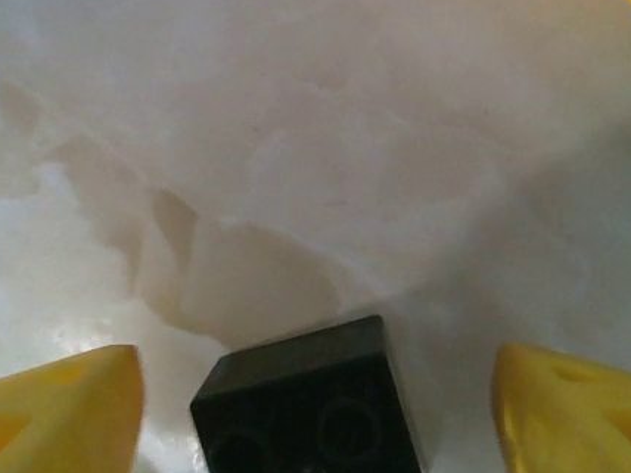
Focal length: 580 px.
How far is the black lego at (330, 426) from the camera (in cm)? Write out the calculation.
Physical span ~ 3.0 cm
Opposite edges: (204, 460), (401, 408)
Span in pixels = sqrt((401 - 204)**2 + (460 - 408)**2) = 204 px
Distance from the camera = focal length * physical span / span in pixels = 580 * 3.0 / 204 = 8.5 cm
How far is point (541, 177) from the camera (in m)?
0.102
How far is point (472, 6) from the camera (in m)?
0.102
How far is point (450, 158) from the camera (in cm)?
10.3
